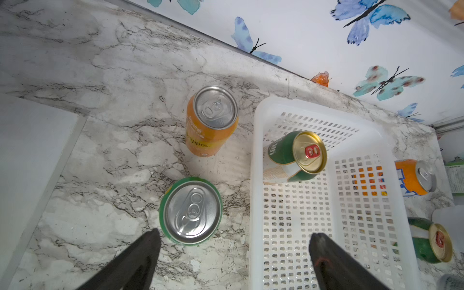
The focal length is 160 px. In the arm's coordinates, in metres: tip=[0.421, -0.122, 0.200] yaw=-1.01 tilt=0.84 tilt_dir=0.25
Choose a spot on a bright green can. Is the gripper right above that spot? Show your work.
Bright green can: at (191, 207)
Going straight down, the gripper lands at: (210, 226)
Offset right in the image: about -0.020 m
Offset up in the image: about 0.016 m
Image right, in the arm's axes = (cos(yaw), sin(yaw)) = (cos(-1.01), sin(-1.01)) = (0.532, -0.847)
Image up, in the arm's axes = (-sin(yaw), cos(yaw)) = (0.847, 0.532)
Move = offset right * image right + offset up * image up = -0.020 * (0.532, -0.847) + 0.016 * (0.847, 0.532) = (0.003, 0.025) m
Goal = tip + move = (0.421, -0.122) + (0.003, 0.025) = (0.424, -0.097) m
Length of the move = sqrt(0.003^2 + 0.025^2) = 0.025 m
Lined up (within 0.02 m)? 0.025 >= 0.02, so no
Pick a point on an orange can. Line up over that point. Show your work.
Orange can: at (211, 123)
Going straight down, the gripper lands at: (210, 226)
Offset right in the image: about -0.003 m
Offset up in the image: about 0.100 m
Image right, in the arm's axes = (cos(yaw), sin(yaw)) = (cos(-1.01), sin(-1.01)) = (0.532, -0.847)
Image up, in the arm's axes = (-sin(yaw), cos(yaw)) = (0.847, 0.532)
Move = offset right * image right + offset up * image up = -0.003 * (0.532, -0.847) + 0.100 * (0.847, 0.532) = (0.083, 0.056) m
Goal = tip + move = (0.421, -0.122) + (0.083, 0.056) = (0.504, -0.066) m
Length of the move = sqrt(0.083^2 + 0.056^2) = 0.100 m
Lined up before moving (within 0.02 m)? 0.100 >= 0.02, so no
